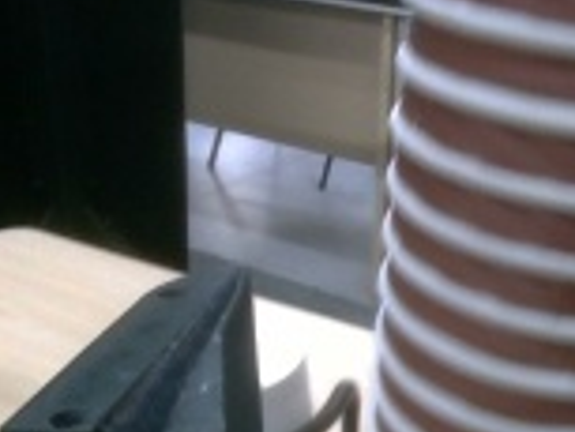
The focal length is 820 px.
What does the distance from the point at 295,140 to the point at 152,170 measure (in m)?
0.504

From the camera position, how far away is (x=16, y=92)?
165.4cm

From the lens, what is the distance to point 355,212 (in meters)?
2.509

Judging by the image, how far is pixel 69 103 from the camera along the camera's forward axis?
1.629 metres

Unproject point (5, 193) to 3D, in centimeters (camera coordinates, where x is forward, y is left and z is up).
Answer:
(167.6, 50.4, 3.8)

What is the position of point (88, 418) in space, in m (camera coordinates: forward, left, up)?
(0.070, 0.015, -0.016)

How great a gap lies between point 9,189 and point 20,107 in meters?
0.155

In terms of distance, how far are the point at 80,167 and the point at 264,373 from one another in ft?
4.796

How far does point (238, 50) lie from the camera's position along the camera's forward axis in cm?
205.0

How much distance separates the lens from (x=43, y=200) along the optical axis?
1708 mm

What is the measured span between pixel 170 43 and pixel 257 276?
775mm

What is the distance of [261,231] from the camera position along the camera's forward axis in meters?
2.389

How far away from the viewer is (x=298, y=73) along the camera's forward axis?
196.7 cm

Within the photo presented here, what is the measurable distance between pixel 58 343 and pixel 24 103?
115.3 centimetres

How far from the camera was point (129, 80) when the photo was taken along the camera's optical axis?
158.5 cm

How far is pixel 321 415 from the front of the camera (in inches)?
10.39

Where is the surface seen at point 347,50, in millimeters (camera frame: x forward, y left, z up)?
(1866, -141, 369)
